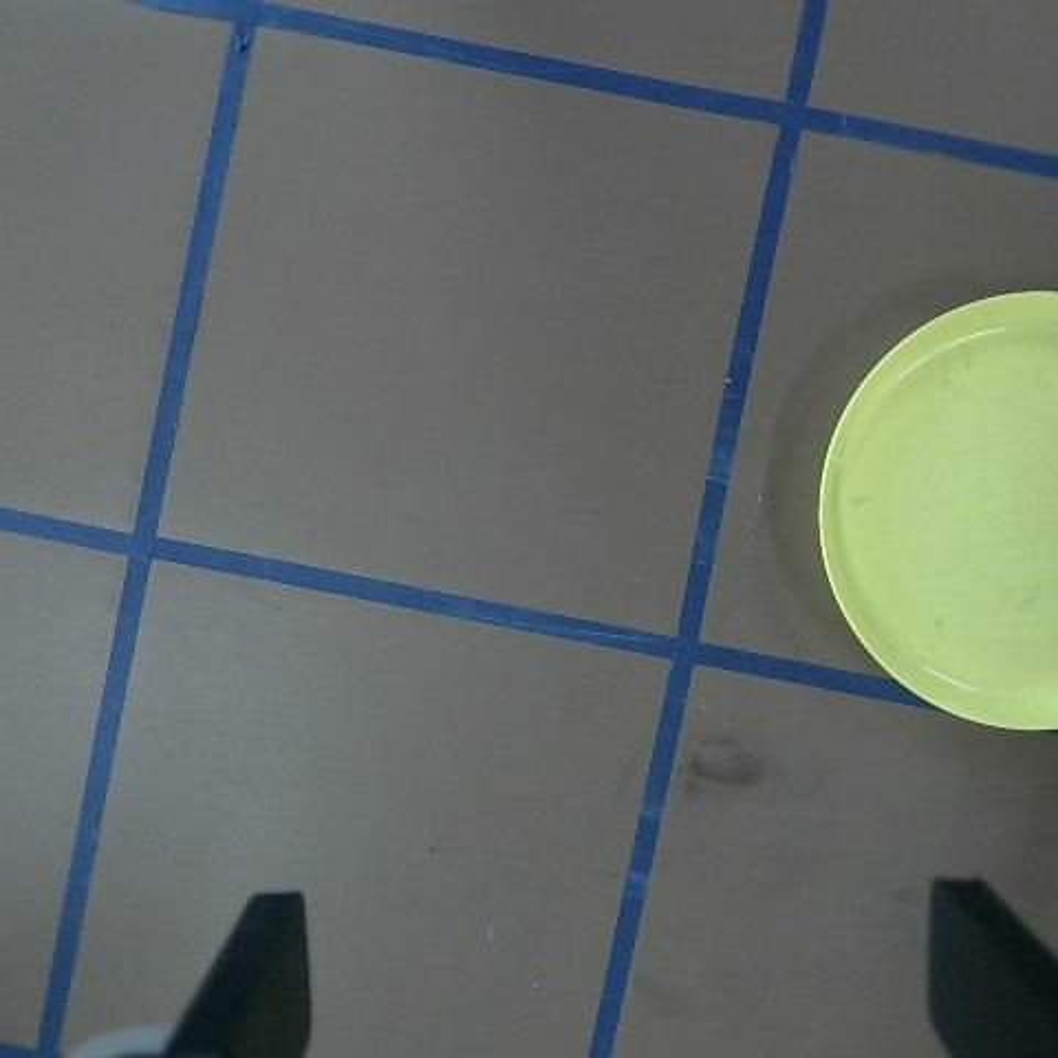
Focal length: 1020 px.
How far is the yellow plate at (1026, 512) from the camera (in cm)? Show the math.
Physical size ≈ 18.6 cm
Edges: (1027, 294), (1027, 728)
Apparent size = 728 - 294 = 434 px
Distance = focal length * physical size / apparent size = 1020 * 18.6 / 434 = 43.7 cm
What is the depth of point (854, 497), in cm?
44.3
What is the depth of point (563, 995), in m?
0.455
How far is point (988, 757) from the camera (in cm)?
45.1
